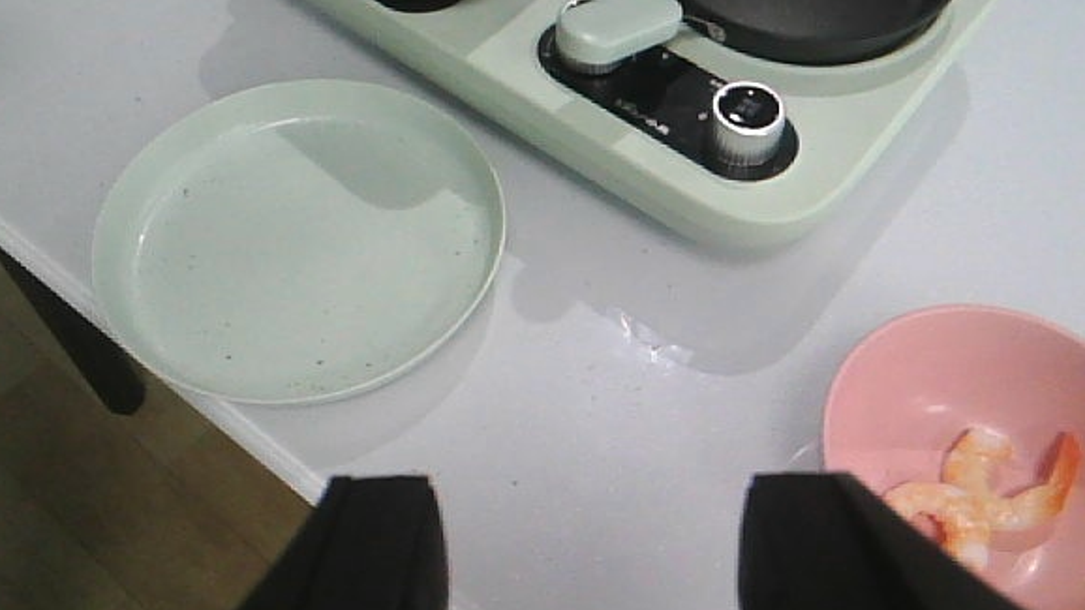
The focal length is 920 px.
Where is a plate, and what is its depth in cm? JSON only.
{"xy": [299, 241], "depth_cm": 44.3}
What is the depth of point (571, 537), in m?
0.375
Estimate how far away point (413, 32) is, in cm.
45.0
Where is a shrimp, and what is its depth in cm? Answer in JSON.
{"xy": [962, 520], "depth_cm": 36.4}
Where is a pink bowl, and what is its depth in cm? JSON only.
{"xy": [945, 370], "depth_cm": 38.3}
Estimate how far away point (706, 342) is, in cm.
42.6
